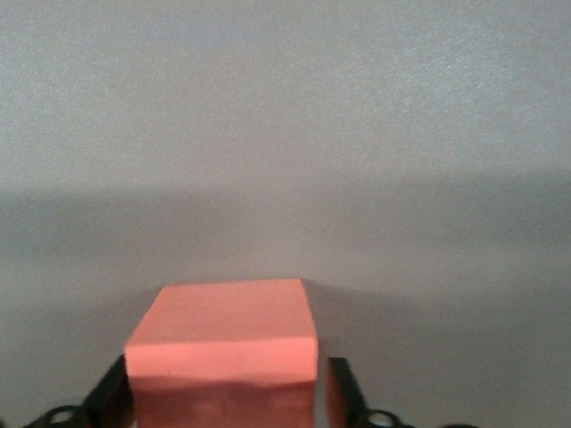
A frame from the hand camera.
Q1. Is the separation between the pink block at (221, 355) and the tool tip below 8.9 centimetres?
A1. Yes

